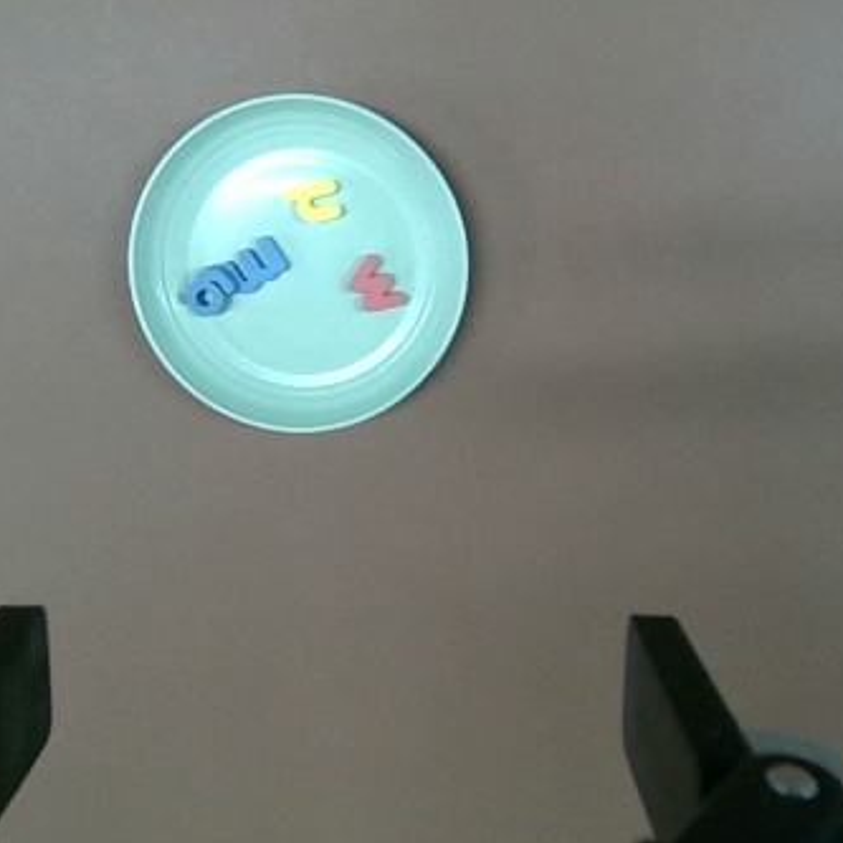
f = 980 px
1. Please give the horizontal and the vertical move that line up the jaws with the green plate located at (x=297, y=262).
0.054 meters to the left and 0.042 meters up in the gripper's frame.
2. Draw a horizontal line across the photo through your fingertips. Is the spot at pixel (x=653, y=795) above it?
No.
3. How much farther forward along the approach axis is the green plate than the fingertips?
Roughly 0.437 meters.
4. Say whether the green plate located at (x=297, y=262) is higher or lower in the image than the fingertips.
The green plate located at (x=297, y=262) is higher in the image.
